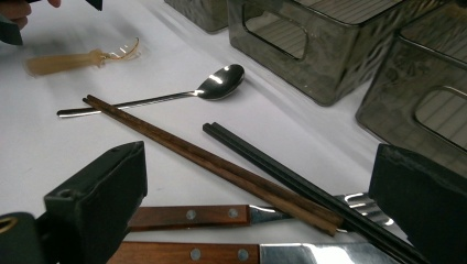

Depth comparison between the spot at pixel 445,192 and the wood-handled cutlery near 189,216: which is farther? the wood-handled cutlery near 189,216
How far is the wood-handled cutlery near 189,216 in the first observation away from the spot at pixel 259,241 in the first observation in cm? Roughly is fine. around 5 cm
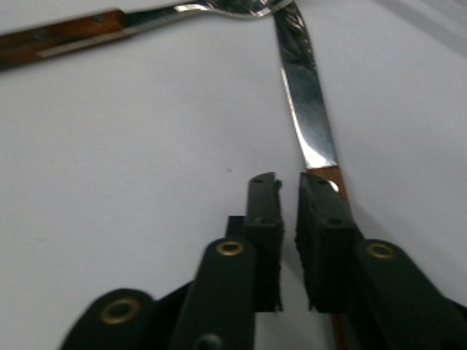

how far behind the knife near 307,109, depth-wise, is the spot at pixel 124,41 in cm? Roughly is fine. around 2 cm
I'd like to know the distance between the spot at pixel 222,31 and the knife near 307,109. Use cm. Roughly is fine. around 6 cm
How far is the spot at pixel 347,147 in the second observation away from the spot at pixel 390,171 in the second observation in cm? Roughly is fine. around 2 cm
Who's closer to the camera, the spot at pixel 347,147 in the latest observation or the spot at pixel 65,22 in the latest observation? the spot at pixel 347,147 in the latest observation
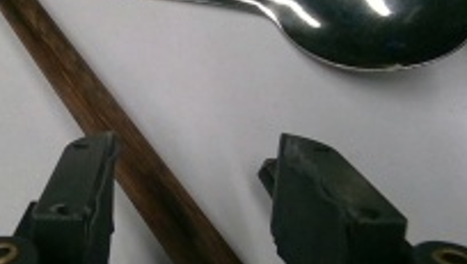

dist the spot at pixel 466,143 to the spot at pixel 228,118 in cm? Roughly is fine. around 6 cm
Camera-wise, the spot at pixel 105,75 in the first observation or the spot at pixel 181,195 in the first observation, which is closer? the spot at pixel 181,195 in the first observation
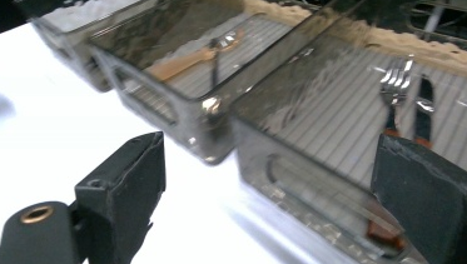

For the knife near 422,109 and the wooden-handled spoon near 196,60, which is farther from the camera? the wooden-handled spoon
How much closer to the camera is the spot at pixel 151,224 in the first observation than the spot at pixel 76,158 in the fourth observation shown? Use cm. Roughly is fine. 11 cm
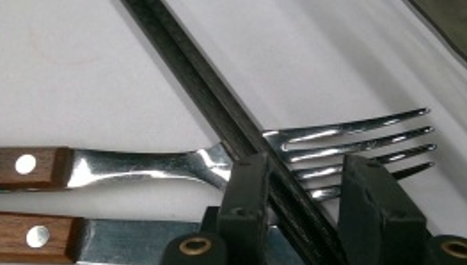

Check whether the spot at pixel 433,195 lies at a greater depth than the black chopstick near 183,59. no
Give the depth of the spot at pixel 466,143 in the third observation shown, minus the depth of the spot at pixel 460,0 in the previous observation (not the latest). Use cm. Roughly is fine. -11 cm
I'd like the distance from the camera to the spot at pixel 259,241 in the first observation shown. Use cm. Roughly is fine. around 15 cm
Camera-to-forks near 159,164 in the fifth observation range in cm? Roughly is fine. around 12 cm
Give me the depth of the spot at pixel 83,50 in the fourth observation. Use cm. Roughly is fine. around 28 cm
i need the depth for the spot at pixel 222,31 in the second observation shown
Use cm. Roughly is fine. around 15 cm
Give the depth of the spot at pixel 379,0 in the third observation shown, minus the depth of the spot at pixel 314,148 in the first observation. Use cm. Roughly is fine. -5 cm
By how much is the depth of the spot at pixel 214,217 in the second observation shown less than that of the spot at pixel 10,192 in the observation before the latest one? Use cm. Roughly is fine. 12 cm
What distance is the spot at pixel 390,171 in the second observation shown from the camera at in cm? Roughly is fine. around 12 cm
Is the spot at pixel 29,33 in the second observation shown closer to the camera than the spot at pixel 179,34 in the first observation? yes
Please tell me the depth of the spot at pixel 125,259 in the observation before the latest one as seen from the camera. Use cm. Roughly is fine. around 7 cm
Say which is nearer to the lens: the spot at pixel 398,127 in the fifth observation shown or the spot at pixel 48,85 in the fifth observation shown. the spot at pixel 398,127 in the fifth observation shown
